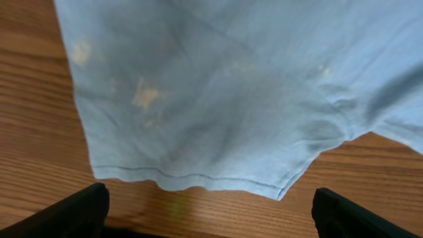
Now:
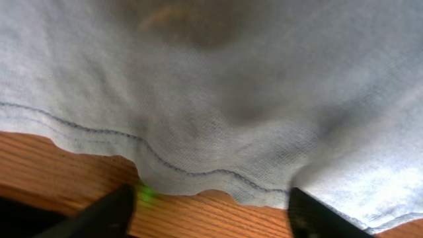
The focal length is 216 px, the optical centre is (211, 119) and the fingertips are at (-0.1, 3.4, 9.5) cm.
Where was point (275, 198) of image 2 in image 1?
[225, 183]
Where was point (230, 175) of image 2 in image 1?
[198, 176]
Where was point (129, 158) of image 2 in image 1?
[153, 179]
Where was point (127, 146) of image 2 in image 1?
[150, 173]
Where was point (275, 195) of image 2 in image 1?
[224, 181]
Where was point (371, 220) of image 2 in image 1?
[279, 184]
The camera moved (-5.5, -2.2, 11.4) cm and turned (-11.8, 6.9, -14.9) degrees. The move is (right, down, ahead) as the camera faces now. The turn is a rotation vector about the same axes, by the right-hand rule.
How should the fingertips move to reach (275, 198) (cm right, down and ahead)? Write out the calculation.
In image 1: (225, 183)
Lens distortion: small
With the camera's turn undone = (225, 183) rotated by (11.8, -6.9, 14.9) degrees = (188, 135)
Parallax in x = 188 - 275 = -87 px
Pixels from centre = 188 - 211 = -23 px
Depth = (focal length * move right - pixels from centre * move ahead) / parallax = (216 * (-5.5) - (-23) * 11.4) / (-87) = (-1188 - (-262.2)) / (-87) = -925.8 / (-87) = 10.6 cm
Right of the camera = (x - centre x) * depth / focal length = (275 - 211) * 10.6 / 216 = 3.1 cm
Down from the camera = (y - centre y) * depth / focal length = (198 - 119) * 10.6 / 216 = 3.9 cm
Offset = (right, down, depth) - fingertips = (3.1, 3.9, 10.6) - (-0.1, 3.4, 9.5) = (3.2, 0.5, 1.1) cm
Between the fingers? maybe
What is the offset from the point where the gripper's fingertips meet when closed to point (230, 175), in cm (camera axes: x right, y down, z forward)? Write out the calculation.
In image 1: (198, 176)
Lens distortion: small
With the camera's turn undone = (198, 176) rotated by (11.8, -6.9, 14.9) degrees = (164, 123)
Parallax in x = 164 - 230 = -66 px
Pixels from centre = 164 - 211 = -47 px
Depth = (focal length * move right - pixels from centre * move ahead) / parallax = (216 * (-5.5) - (-47) * 11.4) / (-66) = (-1188 - (-535.8)) / (-66) = -652.2 / (-66) = 9.9 cm
Right of the camera = (x - centre x) * depth / focal length = (230 - 211) * 9.9 / 216 = 0.9 cm
Down from the camera = (y - centre y) * depth / focal length = (175 - 119) * 9.9 / 216 = 2.6 cm
Offset = (right, down, depth) - fingertips = (0.9, 2.6, 9.9) - (-0.1, 3.4, 9.5) = (1.0, -0.8, 0.4) cm
Between the fingers? maybe
